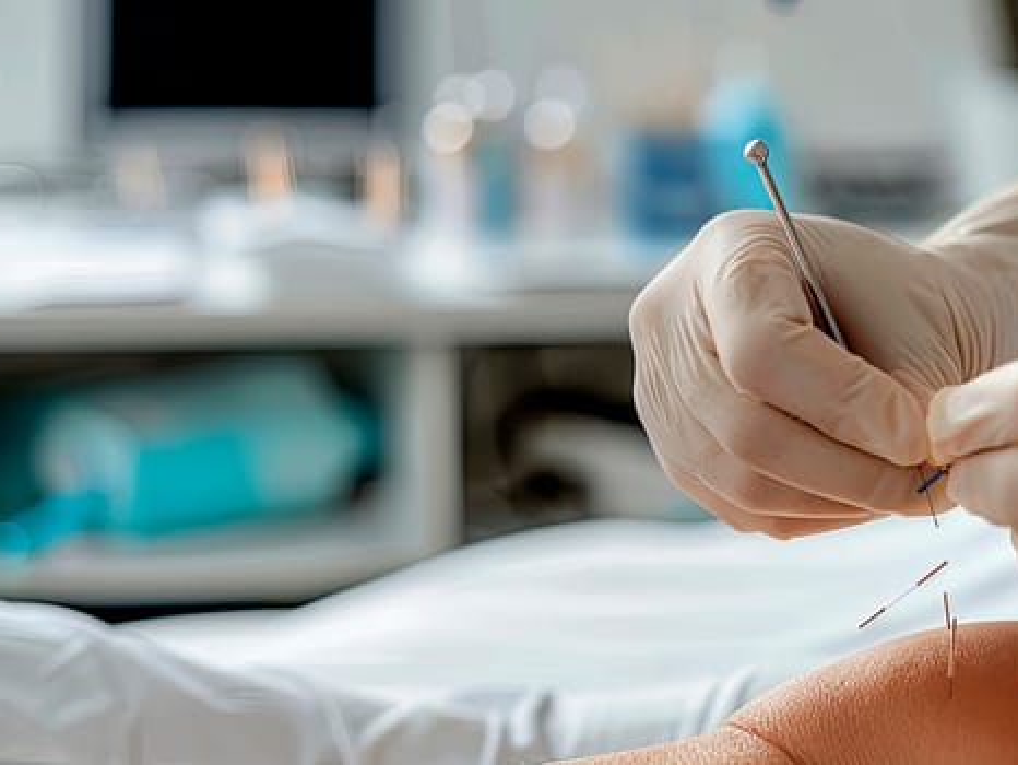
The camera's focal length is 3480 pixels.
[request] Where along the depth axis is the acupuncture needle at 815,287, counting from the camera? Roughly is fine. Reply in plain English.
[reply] Close to 36 in.
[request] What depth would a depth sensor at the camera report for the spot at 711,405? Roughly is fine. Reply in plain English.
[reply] I'd say 36 in.
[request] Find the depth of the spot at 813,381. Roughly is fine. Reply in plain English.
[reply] 35 in or so.
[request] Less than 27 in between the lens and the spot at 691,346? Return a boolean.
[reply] false
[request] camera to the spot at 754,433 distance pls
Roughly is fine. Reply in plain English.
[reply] I'd estimate 36 in.
